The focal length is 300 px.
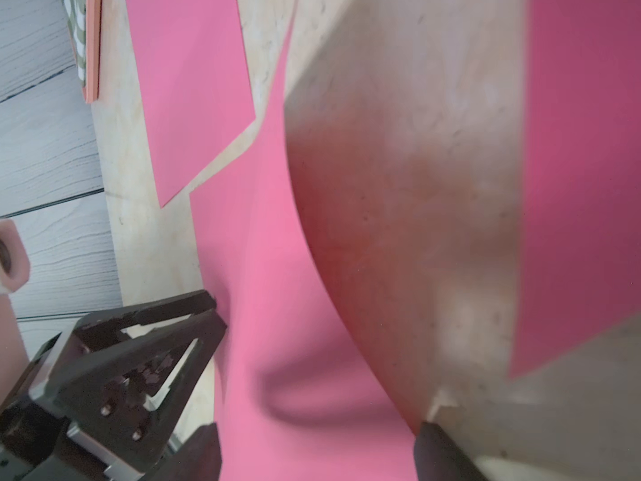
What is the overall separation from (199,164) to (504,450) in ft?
0.664

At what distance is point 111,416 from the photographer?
143 mm

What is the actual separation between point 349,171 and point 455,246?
0.043 m

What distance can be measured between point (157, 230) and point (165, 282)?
0.048 metres

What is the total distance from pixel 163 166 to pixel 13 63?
1.720ft

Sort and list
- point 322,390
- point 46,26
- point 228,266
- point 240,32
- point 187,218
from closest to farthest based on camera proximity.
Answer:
point 322,390 → point 240,32 → point 228,266 → point 187,218 → point 46,26

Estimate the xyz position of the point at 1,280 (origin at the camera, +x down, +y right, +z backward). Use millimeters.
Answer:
(17, -143, -134)

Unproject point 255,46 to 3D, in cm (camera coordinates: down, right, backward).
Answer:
(-8.0, -2.9, -13.9)

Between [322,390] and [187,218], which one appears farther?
[187,218]

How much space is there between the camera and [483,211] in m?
0.074

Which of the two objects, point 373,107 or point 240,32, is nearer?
point 373,107

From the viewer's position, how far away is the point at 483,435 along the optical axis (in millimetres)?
78

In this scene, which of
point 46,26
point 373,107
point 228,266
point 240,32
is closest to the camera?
point 373,107

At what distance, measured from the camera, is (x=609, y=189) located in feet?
0.188

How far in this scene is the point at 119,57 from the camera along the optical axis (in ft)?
1.071

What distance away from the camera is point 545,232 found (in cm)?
6.5

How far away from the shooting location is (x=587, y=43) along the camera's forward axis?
5.8 centimetres

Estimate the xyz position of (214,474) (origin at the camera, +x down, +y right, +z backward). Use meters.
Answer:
(0.063, -0.031, -0.084)

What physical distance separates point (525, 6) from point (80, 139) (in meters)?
0.690

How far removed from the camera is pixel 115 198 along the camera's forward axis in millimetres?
450

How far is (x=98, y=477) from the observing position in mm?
137

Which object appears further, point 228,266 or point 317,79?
point 228,266

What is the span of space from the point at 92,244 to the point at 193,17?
0.541 meters
